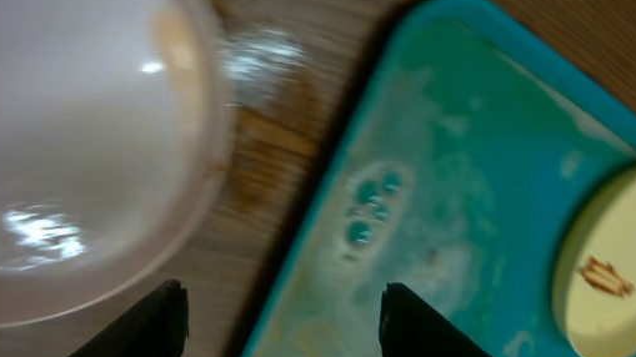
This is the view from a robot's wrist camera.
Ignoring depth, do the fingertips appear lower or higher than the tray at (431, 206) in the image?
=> lower
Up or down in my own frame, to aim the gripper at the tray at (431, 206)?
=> down
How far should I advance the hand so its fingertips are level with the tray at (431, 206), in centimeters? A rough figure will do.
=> 15 centimeters
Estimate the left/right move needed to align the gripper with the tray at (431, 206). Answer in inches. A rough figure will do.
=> right 4 inches
